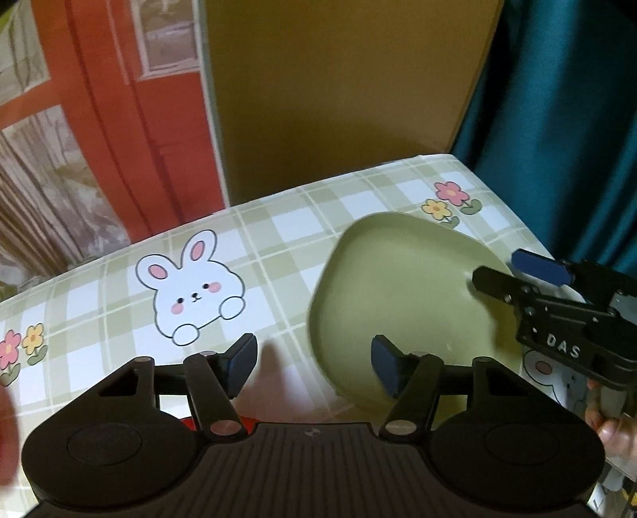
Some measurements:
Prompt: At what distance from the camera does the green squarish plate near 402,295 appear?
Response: 20 centimetres.

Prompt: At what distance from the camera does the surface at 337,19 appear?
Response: 21 centimetres.

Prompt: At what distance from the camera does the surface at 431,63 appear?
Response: 26 centimetres.

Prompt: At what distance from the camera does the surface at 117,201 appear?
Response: 22 centimetres.

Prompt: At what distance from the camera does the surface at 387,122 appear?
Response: 33 centimetres.

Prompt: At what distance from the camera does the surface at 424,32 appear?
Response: 23 centimetres.

